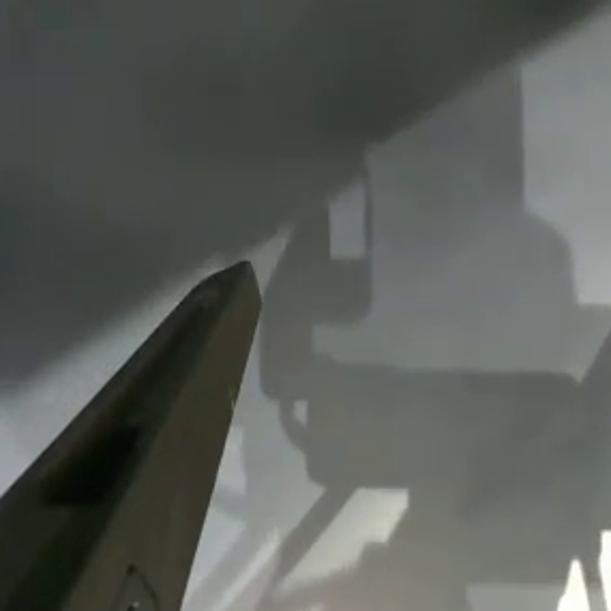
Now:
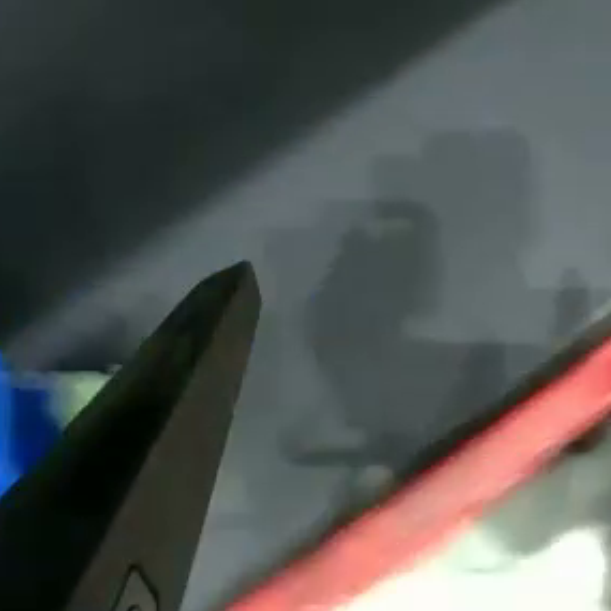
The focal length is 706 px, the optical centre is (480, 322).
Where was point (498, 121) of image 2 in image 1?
[319, 408]
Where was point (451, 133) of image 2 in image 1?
[240, 422]
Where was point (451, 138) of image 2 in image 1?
[240, 430]
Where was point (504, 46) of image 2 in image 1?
[344, 273]
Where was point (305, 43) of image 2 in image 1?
[24, 235]
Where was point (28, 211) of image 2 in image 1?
out of view
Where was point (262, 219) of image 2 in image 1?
out of view
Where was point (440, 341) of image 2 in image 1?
out of view
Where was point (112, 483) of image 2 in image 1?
on the gripper
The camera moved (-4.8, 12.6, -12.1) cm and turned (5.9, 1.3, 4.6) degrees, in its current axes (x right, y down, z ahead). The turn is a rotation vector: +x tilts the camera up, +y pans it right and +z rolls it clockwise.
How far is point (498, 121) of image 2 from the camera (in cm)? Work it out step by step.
In image 1: (319, 408)
Lens distortion: small
With the camera's turn undone = (319, 408) rotated by (-5.9, -1.3, -4.6) degrees = (309, 497)
Disparity in y = 497 - 121 = 376 px
Pixels from centre = 497 - 322 = 175 px
Depth = (focal length * move down - pixels from centre * move ahead) / disparity = (706 * 12.6 - 175 * (-12.1)) / 376 = (8895.6 - (-2117.5)) / 376 = 11013.1 / 376 = 29.3 cm
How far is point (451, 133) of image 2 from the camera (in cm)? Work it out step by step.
In image 1: (240, 422)
Lens distortion: small
With the camera's turn undone = (240, 422) rotated by (-5.9, -1.3, -4.6) degrees = (229, 519)
Disparity in y = 519 - 133 = 386 px
Pixels from centre = 519 - 322 = 197 px
Depth = (focal length * move down - pixels from centre * move ahead) / disparity = (706 * 12.6 - 197 * (-12.1)) / 386 = (8895.6 - (-2383.7)) / 386 = 11279.3 / 386 = 29.2 cm
